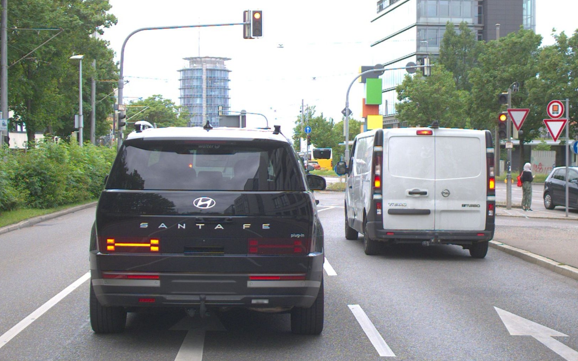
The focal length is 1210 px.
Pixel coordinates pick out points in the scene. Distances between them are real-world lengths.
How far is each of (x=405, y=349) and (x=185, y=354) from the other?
67.9 inches

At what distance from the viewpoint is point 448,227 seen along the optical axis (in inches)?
683

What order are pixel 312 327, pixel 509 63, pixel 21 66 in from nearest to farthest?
pixel 312 327, pixel 21 66, pixel 509 63

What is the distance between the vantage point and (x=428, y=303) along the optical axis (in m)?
12.4

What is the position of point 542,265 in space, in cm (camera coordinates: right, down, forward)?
(353, 118, 1689)

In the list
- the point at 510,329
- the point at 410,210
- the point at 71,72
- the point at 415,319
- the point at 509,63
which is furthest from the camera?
the point at 509,63

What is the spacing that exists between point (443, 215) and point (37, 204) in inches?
618

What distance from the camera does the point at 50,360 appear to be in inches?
349

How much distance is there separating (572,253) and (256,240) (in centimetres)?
1002

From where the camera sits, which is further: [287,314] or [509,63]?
[509,63]

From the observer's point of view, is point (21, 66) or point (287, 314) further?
point (21, 66)

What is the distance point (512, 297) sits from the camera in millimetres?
13194

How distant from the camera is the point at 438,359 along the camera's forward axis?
904cm

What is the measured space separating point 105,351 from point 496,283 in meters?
6.46

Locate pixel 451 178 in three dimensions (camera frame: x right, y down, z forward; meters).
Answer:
(2.33, -0.02, 17.34)

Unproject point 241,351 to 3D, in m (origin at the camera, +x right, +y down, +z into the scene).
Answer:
(-0.36, 1.30, 9.28)

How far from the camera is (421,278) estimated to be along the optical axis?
48.7 feet

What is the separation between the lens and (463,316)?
37.4 ft

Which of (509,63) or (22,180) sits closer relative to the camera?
(22,180)

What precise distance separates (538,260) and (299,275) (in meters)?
9.50

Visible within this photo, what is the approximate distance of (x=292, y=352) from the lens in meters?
9.27

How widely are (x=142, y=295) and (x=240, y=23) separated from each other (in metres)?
33.5

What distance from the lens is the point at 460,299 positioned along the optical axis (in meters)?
12.8
